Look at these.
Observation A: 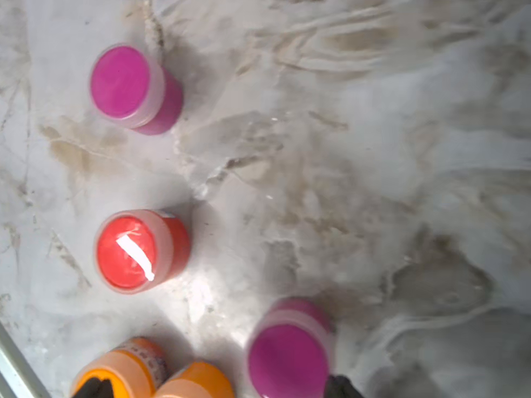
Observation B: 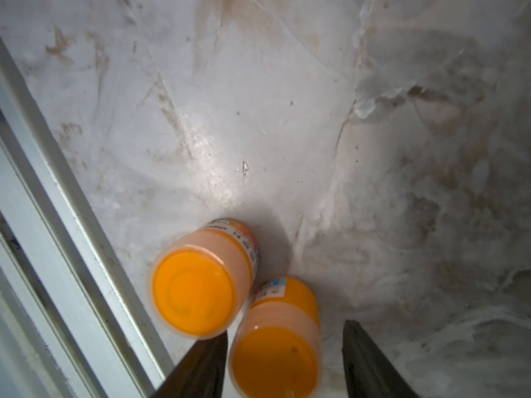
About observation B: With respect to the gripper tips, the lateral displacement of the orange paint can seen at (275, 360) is 4 millimeters to the left.
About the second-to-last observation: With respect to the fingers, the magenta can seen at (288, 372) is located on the right.
